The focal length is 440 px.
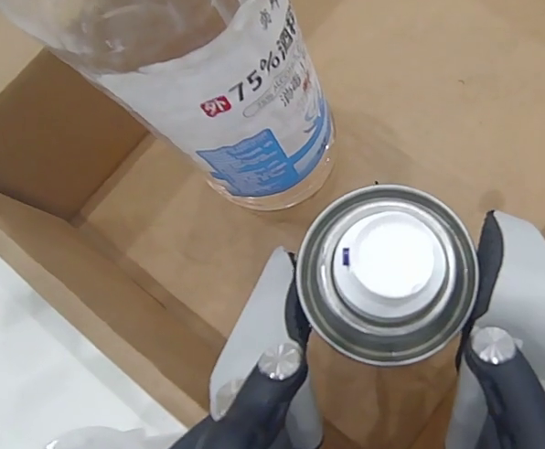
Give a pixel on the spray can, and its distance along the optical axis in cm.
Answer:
[390,286], 8.2 cm

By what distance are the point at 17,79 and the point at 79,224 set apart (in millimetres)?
76

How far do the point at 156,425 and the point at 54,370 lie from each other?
0.195ft

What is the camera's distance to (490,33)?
22.0cm

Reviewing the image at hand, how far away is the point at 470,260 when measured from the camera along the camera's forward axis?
0.09 metres

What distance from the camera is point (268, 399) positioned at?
8.0 cm

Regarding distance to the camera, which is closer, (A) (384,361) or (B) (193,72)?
(A) (384,361)

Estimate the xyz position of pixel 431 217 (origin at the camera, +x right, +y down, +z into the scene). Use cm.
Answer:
(3.4, -0.2, 9.1)

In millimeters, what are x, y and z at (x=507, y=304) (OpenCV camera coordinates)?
(43, 15, 73)

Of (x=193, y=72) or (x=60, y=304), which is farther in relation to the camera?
(x=60, y=304)

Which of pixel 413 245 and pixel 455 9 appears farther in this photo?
pixel 455 9

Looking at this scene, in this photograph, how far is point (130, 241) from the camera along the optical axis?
0.790ft

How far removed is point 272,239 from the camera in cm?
22.1

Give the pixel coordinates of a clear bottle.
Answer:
[166,23]

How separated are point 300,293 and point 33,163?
17.3 centimetres

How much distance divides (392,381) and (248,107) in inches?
5.12

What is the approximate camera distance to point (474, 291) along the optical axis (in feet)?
0.27

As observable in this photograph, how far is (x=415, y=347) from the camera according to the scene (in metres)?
0.09

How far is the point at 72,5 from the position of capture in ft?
0.34
